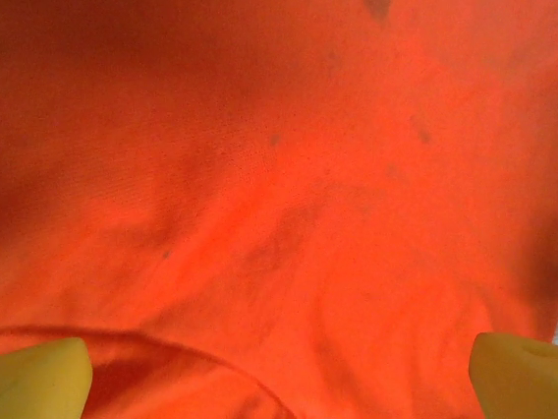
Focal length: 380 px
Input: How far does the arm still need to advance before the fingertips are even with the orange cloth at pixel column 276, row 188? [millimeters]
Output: 107
